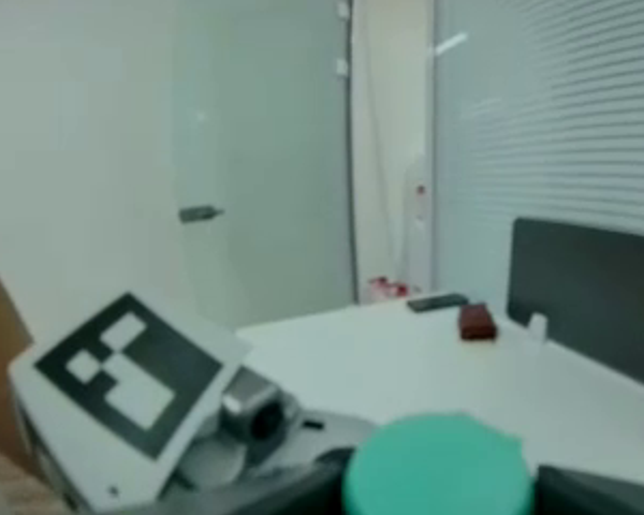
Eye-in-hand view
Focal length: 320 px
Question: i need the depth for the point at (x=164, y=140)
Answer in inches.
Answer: 66.4 inches or so.

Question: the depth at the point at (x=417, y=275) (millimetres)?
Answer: I'd say 2174 millimetres.

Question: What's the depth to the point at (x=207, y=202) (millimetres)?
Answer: 1768 millimetres from the camera.

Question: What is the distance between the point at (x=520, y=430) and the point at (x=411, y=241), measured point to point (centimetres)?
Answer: That's roughly 198.8 centimetres.

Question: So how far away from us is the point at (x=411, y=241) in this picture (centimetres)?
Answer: Depth: 224.5 centimetres.

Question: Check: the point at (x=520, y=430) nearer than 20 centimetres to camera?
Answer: No

